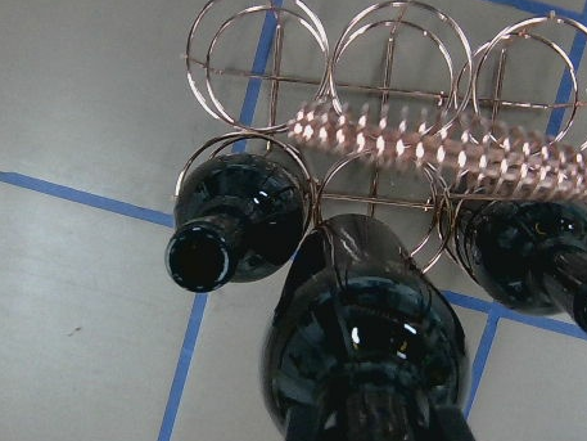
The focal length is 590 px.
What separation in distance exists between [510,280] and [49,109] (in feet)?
1.237

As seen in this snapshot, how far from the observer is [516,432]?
1.607 feet

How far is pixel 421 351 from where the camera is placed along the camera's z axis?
0.581 feet

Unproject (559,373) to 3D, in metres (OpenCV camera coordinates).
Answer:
(0.221, 0.128, 0.481)

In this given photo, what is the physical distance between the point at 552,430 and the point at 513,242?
26.6cm

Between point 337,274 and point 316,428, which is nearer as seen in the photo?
point 316,428

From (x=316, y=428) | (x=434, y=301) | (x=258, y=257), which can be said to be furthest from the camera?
(x=258, y=257)

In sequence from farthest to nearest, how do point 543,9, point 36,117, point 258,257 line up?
point 36,117
point 543,9
point 258,257

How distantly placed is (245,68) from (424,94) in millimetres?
142

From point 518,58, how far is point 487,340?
0.228 m

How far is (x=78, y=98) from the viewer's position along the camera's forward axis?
19.07 inches

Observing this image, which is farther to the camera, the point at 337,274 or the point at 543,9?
the point at 543,9

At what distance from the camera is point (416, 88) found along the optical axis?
0.462 meters

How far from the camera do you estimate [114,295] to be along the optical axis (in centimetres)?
50.2

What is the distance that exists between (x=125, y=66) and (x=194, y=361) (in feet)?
0.808

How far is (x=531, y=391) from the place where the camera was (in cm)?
48.5

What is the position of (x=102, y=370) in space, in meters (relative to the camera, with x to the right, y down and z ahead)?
(-0.160, 0.126, 0.512)

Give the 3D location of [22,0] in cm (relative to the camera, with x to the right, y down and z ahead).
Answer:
(-21.1, -17.2, 47.8)

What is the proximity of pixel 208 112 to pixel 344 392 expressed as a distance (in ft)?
1.166

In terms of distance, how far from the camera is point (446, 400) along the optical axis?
0.592ft

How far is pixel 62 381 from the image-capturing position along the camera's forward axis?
1.691 ft

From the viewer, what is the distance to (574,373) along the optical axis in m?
0.480
